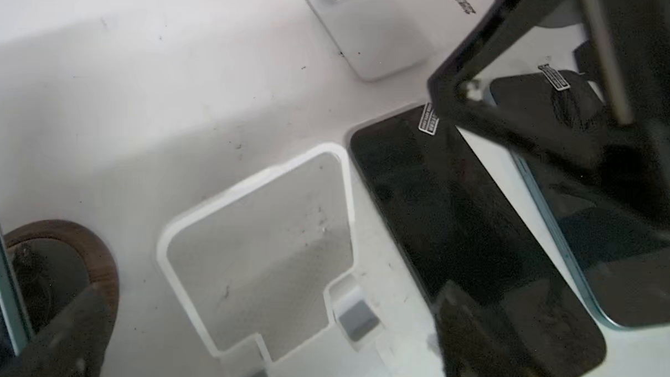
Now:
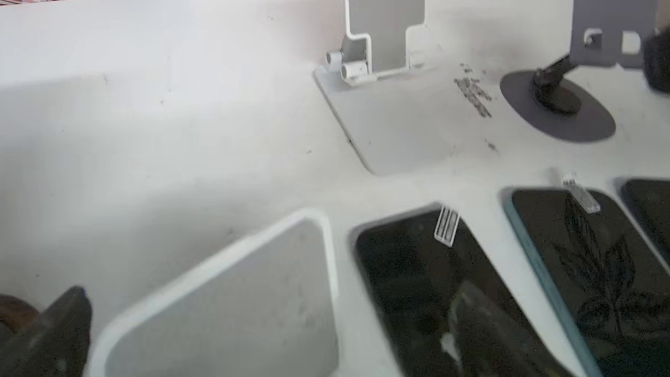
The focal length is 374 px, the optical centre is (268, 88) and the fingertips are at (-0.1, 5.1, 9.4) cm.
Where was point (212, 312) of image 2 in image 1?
[246, 218]
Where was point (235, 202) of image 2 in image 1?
[241, 121]
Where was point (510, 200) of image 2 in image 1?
[488, 89]
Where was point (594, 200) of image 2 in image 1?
[565, 80]
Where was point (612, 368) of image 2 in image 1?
[573, 220]
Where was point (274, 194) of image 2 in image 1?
[276, 110]
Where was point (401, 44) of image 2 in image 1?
out of view
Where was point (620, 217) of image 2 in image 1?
[592, 92]
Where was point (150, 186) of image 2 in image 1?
[163, 117]
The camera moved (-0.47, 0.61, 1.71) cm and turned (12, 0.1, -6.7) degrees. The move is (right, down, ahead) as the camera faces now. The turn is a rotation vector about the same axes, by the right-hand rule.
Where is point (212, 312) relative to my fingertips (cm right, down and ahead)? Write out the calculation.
Match in image 1: (246, 218)
Lens distortion: small, but non-square pixels can throw off triangulation
Depth ≈ 8.6 cm
Right of the camera ≈ -1.3 cm
Down from the camera ≈ 4.8 cm
Offset = (right, down, depth) − fingertips = (-1.3, 4.8, 8.6) − (-0.1, 5.1, 9.4) = (-1.2, -0.3, -0.8) cm
If I closed now, would that point be between the fingertips? yes
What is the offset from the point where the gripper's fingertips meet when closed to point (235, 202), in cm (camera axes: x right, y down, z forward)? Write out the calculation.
Match in image 1: (241, 121)
Lens distortion: small
Without the rotation = (241, 121) rotated by (-12, -0.1, 6.7) degrees = (231, 199)
Parallax in x = 231 − 235 = -4 px, too small to triangulate
Depth ≈ 23.8 cm
Right of the camera ≈ -2.1 cm
Down from the camera ≈ 6.8 cm
Offset = (right, down, depth) − fingertips = (-2.1, 6.8, 23.8) − (-0.1, 5.1, 9.4) = (-2.0, 1.7, 14.4) cm
If I closed now, would that point be between the fingertips? no
